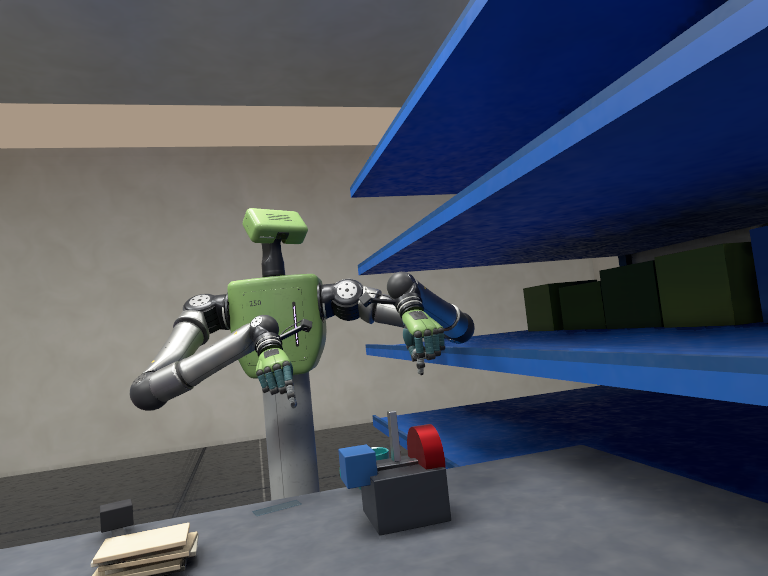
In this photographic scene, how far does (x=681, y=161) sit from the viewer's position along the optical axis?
1.04 m

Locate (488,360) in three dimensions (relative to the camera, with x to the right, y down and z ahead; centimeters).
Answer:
(25.1, 17.4, 124.0)

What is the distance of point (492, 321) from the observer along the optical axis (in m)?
6.87

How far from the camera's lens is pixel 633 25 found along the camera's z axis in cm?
126.4

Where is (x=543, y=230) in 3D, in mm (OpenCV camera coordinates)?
(541, -195, 1753)

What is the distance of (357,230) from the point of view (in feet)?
21.45

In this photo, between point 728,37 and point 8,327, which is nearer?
point 728,37

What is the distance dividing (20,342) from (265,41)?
4111 mm

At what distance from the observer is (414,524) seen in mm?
876

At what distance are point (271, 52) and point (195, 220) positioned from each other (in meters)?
2.46

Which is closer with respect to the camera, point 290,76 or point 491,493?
point 491,493

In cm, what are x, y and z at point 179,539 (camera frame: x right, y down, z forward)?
(-31.9, 39.3, 80.7)

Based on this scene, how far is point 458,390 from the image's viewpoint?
6.66 meters

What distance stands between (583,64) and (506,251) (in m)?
0.92

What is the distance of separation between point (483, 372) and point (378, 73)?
390.5cm

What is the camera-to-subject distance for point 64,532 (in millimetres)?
3446

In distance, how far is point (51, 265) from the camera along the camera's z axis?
5647 millimetres

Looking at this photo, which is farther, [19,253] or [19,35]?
[19,253]

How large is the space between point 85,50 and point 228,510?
4.26 meters

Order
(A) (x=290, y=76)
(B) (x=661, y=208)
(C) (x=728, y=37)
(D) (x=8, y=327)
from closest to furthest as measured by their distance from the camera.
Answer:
(C) (x=728, y=37) < (B) (x=661, y=208) < (A) (x=290, y=76) < (D) (x=8, y=327)

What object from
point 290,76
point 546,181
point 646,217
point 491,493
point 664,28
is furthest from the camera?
point 290,76

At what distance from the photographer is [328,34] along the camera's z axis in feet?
13.61

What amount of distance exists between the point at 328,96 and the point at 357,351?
9.738 ft
